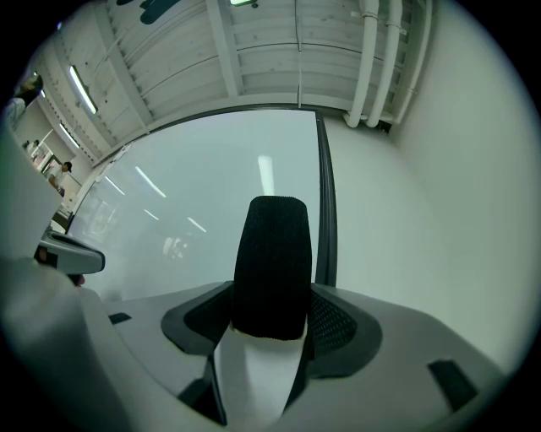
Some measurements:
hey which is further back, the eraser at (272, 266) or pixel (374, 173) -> pixel (374, 173)
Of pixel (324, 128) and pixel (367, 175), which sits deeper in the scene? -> pixel (367, 175)
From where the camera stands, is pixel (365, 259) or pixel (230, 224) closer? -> pixel (230, 224)
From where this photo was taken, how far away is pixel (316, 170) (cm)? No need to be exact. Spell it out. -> eighteen centimetres
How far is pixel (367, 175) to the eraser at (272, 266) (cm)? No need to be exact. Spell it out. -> eighty-two centimetres
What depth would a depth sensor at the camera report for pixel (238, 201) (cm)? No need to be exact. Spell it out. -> sixteen centimetres
